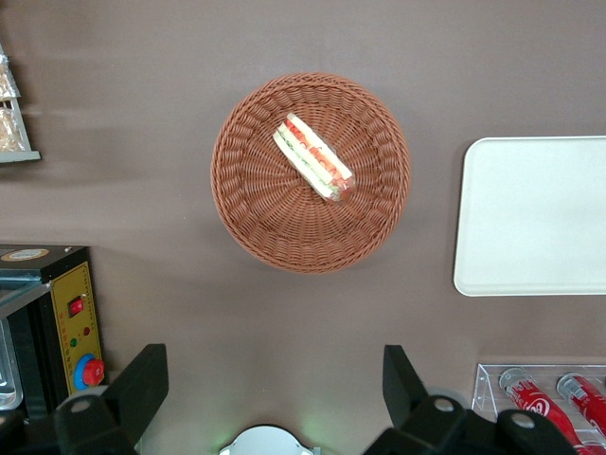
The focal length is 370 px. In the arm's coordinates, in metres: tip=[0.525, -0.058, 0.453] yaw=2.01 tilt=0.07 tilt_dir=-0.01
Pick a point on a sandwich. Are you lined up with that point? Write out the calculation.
Sandwich: at (312, 157)
Spot straight below the gripper: (304, 203)
Gap right in the image ≈ 0.015 m
Gap up in the image ≈ 0.075 m
Image right, in the arm's axes = (cos(yaw), sin(yaw)) = (cos(2.01), sin(2.01)) = (-0.425, 0.905)
Image up, in the arm's axes = (-sin(yaw), cos(yaw)) = (-0.905, -0.425)
Move = gap right · image right + gap up · image up = 0.015 · (-0.425, 0.905) + 0.075 · (-0.905, -0.425) = (-0.074, -0.018) m
Target = tip + move = (0.525, -0.058) + (-0.074, -0.018) = (0.451, -0.076) m
Length of the move = √((-0.074)² + (-0.018)²) = 0.076 m
Lined up (within 0.02 m)? 0.076 ≥ 0.02, so no
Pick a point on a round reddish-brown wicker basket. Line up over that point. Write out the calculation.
Round reddish-brown wicker basket: at (248, 213)
Spot straight below the gripper: (304, 203)
Gap right in the image ≈ -0.091 m
Gap up in the image ≈ -0.015 m
Image right, in the arm's axes = (cos(yaw), sin(yaw)) = (cos(2.01), sin(2.01)) = (-0.425, 0.905)
Image up, in the arm's axes = (-sin(yaw), cos(yaw)) = (-0.905, -0.425)
Move = gap right · image right + gap up · image up = -0.091 · (-0.425, 0.905) + (-0.015) · (-0.905, -0.425) = (0.052, -0.076) m
Target = tip + move = (0.525, -0.058) + (0.052, -0.076) = (0.577, -0.134) m
Length of the move = √(0.052² + (-0.076)²) = 0.092 m
Lined up to begin with (within 0.02 m)? 0.092 ≥ 0.02, so no
